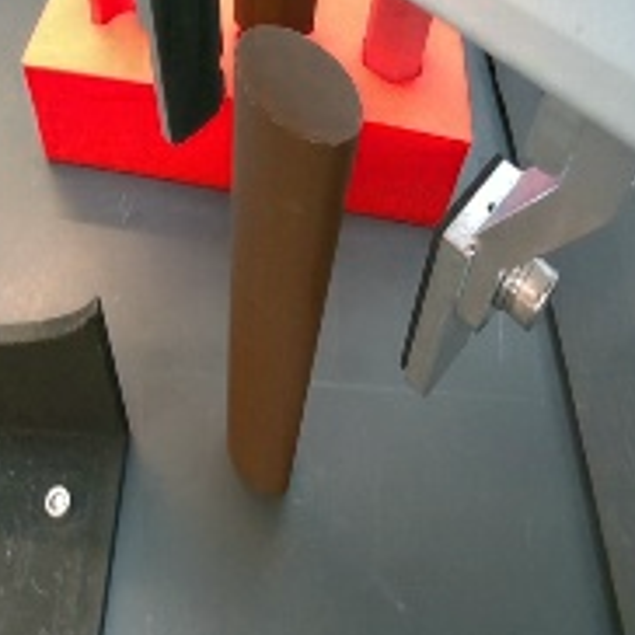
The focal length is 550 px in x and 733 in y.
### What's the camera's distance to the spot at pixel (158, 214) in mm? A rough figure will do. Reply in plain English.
Looks like 295 mm.

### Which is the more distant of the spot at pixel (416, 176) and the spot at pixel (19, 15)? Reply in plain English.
The more distant is the spot at pixel (19, 15).

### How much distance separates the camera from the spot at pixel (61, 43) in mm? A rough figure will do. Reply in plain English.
Roughly 271 mm from the viewpoint.

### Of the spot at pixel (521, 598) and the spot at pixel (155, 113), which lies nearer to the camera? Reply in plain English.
The spot at pixel (521, 598) is closer.

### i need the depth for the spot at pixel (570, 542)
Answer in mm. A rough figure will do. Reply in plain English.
Estimated at 248 mm.

